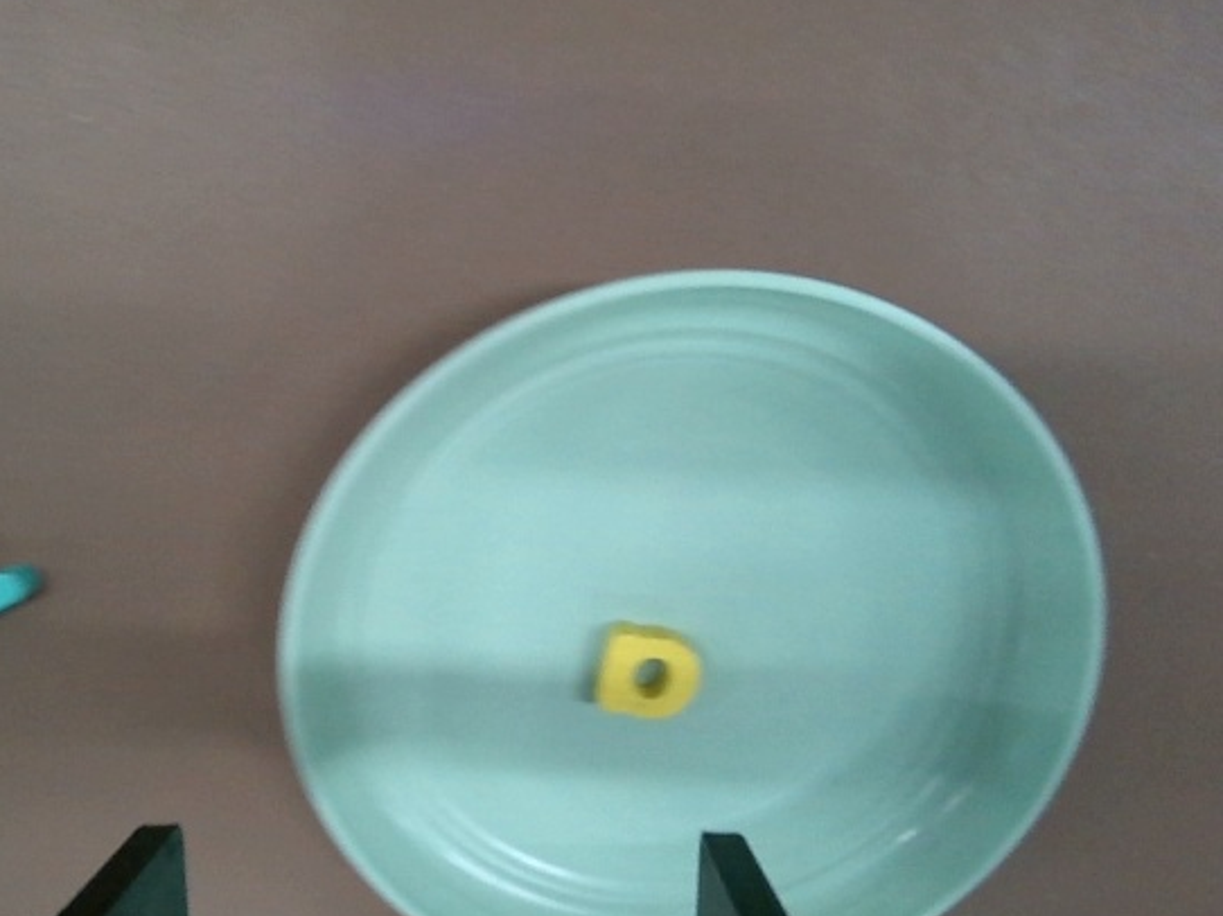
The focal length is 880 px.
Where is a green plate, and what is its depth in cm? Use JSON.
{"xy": [768, 468], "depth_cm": 21.5}
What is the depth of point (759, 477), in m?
0.216
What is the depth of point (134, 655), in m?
0.240
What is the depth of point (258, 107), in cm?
19.5
